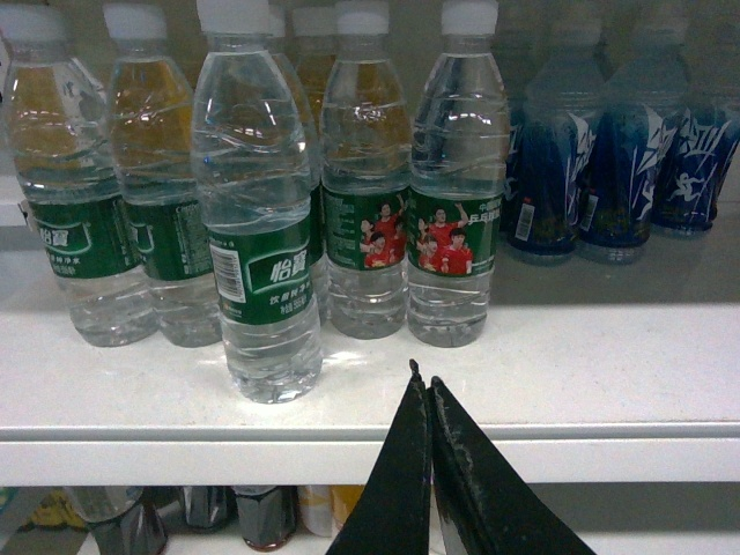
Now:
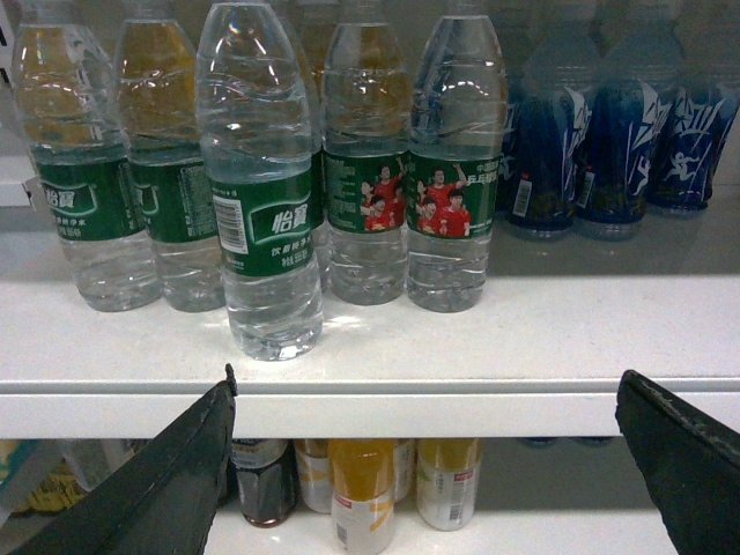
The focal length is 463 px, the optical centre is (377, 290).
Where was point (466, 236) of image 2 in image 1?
[468, 274]
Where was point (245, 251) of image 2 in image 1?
[243, 300]
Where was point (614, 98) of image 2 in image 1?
[618, 123]
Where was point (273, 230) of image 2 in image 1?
[271, 279]
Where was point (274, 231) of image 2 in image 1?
[272, 281]
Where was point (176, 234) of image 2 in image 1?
[172, 272]
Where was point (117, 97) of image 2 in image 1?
[110, 134]
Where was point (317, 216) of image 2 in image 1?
[316, 250]
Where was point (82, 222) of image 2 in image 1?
[76, 260]
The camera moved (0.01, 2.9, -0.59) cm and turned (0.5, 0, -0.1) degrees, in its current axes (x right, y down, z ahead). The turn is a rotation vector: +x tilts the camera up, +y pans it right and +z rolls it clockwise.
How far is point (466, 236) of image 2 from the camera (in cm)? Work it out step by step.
Match in image 1: (468, 274)
Lens distortion: small
Without the rotation = (468, 274) rotated by (-0.5, 0, 0.1) degrees = (468, 278)
Disparity in y = 278 - 236 = 42 px
Pixels from centre = 278 - 290 = -12 px
Depth = (focal length * move down - pixels from centre * move ahead) / disparity = (463 * 2.9 - (-12) * (-0.59)) / 42 = (1342.7 - 7.08) / 42 = 1335.62 / 42 = 31.8 cm
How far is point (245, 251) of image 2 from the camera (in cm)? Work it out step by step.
Match in image 1: (243, 300)
Lens distortion: small
Without the rotation = (243, 300) rotated by (-0.5, 0, 0.1) degrees = (243, 304)
Disparity in y = 304 - 251 = 53 px
Pixels from centre = 304 - 290 = 14 px
Depth = (focal length * move down - pixels from centre * move ahead) / disparity = (463 * 2.9 - 14 * (-0.59)) / 53 = (1342.7 - (-8.26)) / 53 = 1350.96 / 53 = 25.5 cm
